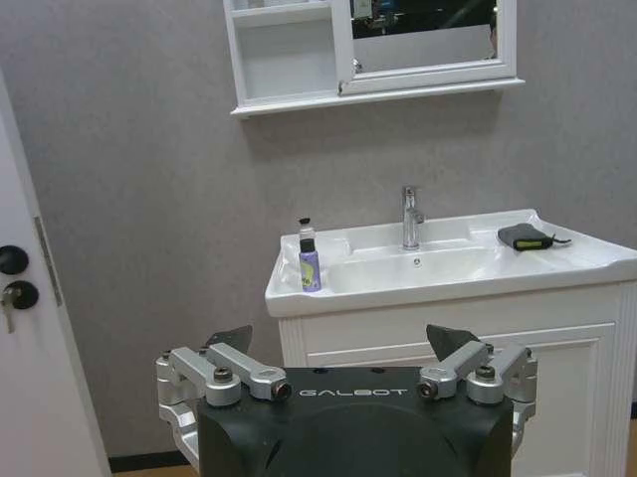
* **the spot at (27, 378) distance to camera:** 713 mm
* **the spot at (213, 262) camera depth:** 1257 mm
* **which farther the spot at (374, 63) vs the spot at (272, 292):** the spot at (374, 63)
* **farther target (the spot at (355, 55), the spot at (524, 209)):** the spot at (524, 209)
* **distance from the spot at (355, 55) to the spot at (374, 63):** 56 mm
